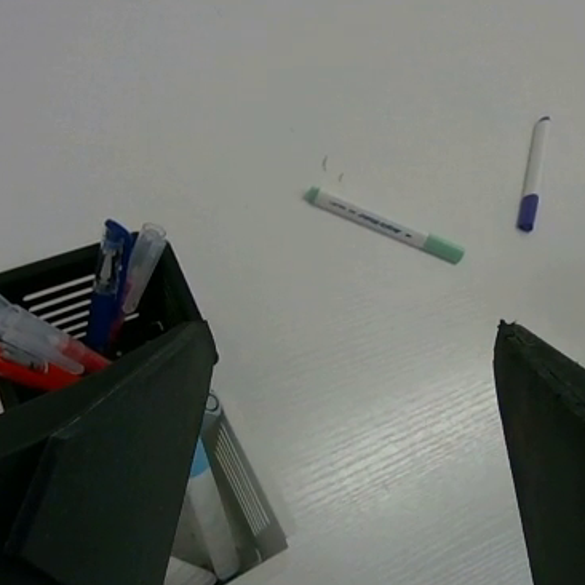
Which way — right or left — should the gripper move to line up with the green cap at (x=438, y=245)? Right.
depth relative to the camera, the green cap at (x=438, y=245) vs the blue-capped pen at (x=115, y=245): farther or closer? Farther.
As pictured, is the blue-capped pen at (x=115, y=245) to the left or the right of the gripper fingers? Left.
